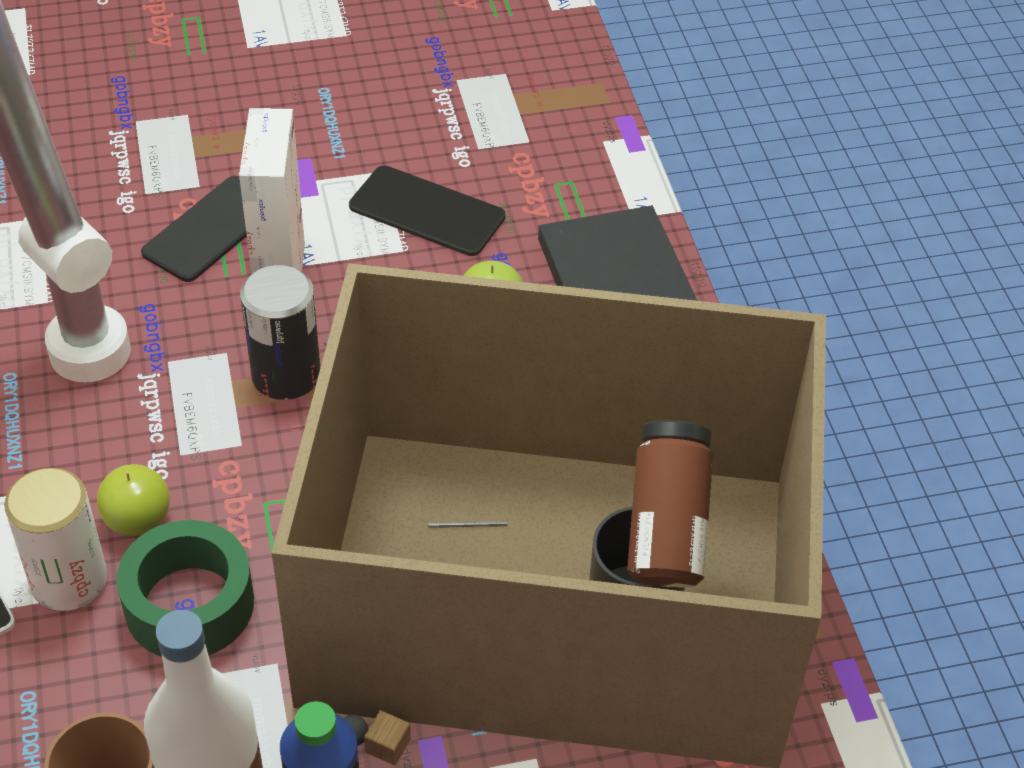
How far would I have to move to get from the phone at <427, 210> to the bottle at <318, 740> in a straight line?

69 cm

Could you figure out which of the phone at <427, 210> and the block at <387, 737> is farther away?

The phone

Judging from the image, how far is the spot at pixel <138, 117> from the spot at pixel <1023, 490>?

135 cm

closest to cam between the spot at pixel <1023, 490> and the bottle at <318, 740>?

The bottle at <318, 740>

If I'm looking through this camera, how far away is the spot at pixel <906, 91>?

309 cm

